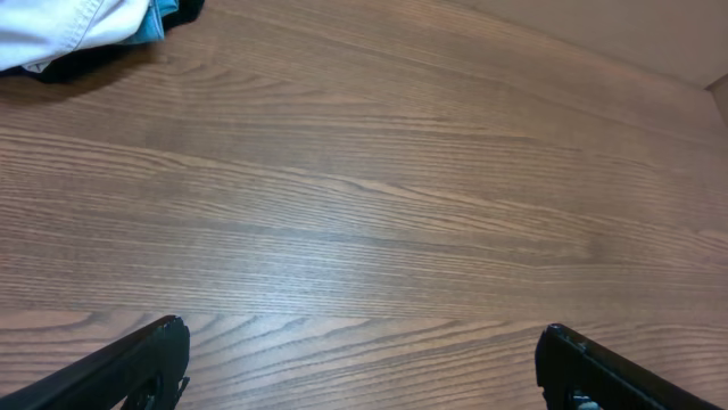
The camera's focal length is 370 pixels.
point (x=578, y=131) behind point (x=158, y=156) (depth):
0.266 m
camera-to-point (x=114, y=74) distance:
0.391 m
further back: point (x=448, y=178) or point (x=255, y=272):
point (x=448, y=178)
